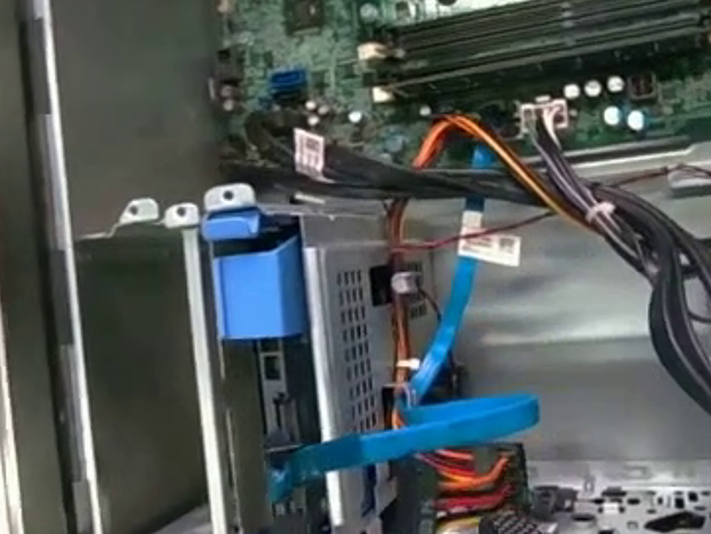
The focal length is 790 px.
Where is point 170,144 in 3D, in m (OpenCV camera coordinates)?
(-0.081, -0.053, 0.339)

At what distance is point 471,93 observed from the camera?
0.35m

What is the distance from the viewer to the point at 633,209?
28.2 centimetres

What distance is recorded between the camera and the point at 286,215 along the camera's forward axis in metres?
0.25

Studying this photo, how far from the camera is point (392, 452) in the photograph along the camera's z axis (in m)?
0.20

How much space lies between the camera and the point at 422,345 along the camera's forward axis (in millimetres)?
332

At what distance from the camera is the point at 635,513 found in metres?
0.32

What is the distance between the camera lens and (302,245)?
0.25 meters

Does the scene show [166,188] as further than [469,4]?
No

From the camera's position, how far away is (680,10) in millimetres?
319

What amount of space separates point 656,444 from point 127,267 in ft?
0.80

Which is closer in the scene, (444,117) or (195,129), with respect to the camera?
(444,117)

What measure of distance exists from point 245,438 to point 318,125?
0.18 meters

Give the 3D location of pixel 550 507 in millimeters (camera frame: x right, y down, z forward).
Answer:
(80, 99, 324)

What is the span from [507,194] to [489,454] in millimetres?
107

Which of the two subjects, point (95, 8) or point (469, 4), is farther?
point (469, 4)

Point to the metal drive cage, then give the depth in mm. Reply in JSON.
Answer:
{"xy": [357, 361], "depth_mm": 275}

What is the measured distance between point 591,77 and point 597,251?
7.8cm
